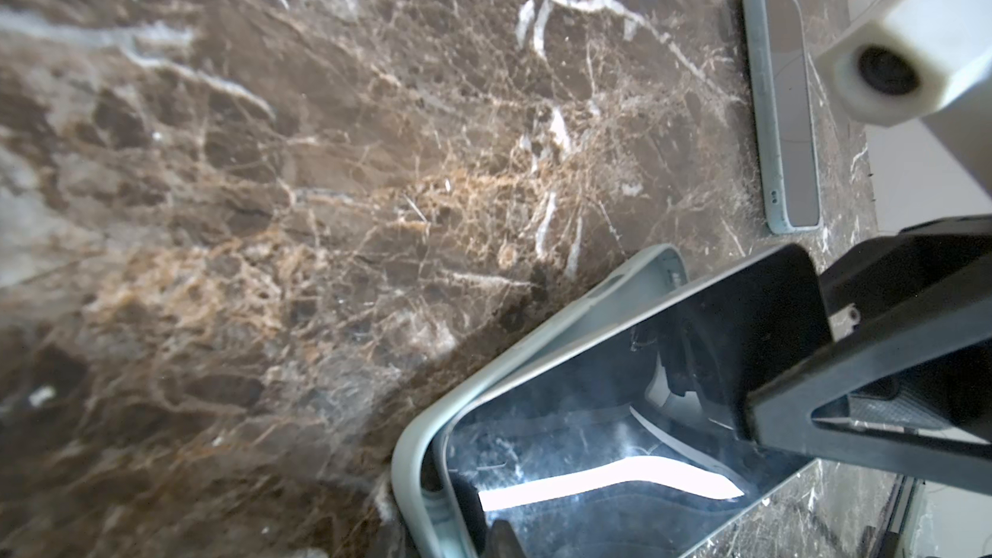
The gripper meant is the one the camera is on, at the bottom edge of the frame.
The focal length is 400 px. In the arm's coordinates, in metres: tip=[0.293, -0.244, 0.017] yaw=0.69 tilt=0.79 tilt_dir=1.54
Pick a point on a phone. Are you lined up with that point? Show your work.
Phone: at (775, 34)
Spot straight below the gripper: (438, 546)
Error right in the picture ≈ 0.246 m
Error up in the picture ≈ 0.227 m
Picture right, in the arm's axes = (cos(yaw), sin(yaw)) = (cos(0.69), sin(0.69)) = (0.771, 0.637)
Picture up, in the arm's axes = (-sin(yaw), cos(yaw)) = (-0.637, 0.771)
Move = error right × picture right + error up × picture up = 0.246 × (0.771, 0.637) + 0.227 × (-0.637, 0.771) = (0.045, 0.332) m
New position = tip + move = (0.293, -0.244) + (0.045, 0.332) = (0.338, 0.088) m
Length of the move = √(0.045² + 0.332²) = 0.335 m
Lined up (within 0.02 m)? 0.335 ≥ 0.02, so no
